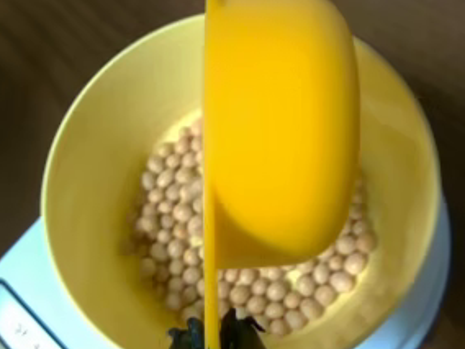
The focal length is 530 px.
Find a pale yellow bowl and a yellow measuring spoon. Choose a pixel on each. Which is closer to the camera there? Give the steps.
Pale yellow bowl: pixel (136, 102), depth ≈ 19.2 cm
Yellow measuring spoon: pixel (279, 108), depth ≈ 9.7 cm
Compare the depths: 9.7 < 19.2
Closer: yellow measuring spoon
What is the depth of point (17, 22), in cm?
31.6
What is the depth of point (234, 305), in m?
0.184
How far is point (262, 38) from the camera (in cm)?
10.0
